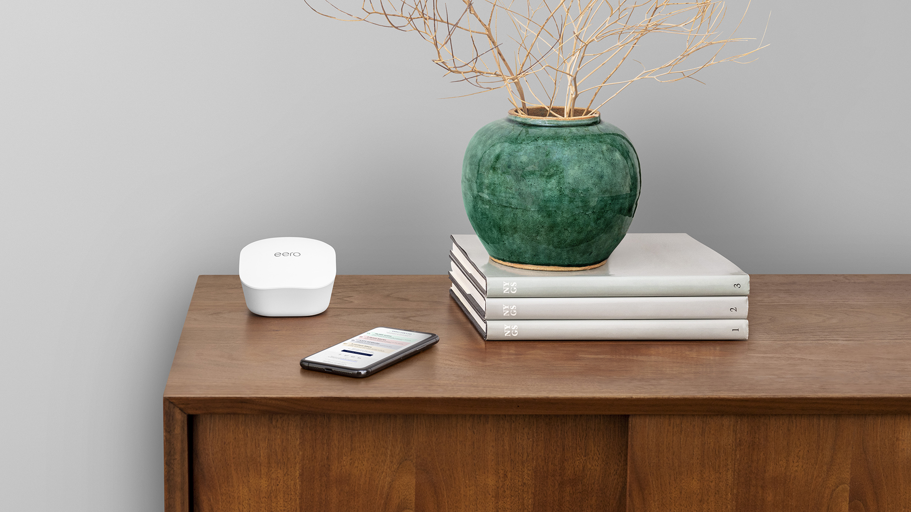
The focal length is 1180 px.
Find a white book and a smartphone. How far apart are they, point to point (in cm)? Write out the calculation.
White book: pixel (599, 306), depth ≈ 119.6 cm
Smartphone: pixel (370, 352), depth ≈ 113.6 cm
Difference across the image ≈ 23.3 cm
Depth difference = 119.6 − 113.6 = 6.0 cm
Distance = √(difference across the image² + depth difference²) = √(23.3² + 6.0²) = 24.1 cm
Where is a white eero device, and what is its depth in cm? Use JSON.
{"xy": [287, 276], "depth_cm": 124.7}
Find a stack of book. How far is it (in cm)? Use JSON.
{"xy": [605, 293], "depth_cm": 119.6}
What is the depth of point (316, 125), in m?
1.436
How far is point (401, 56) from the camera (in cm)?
142.9
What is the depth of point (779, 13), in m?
1.445
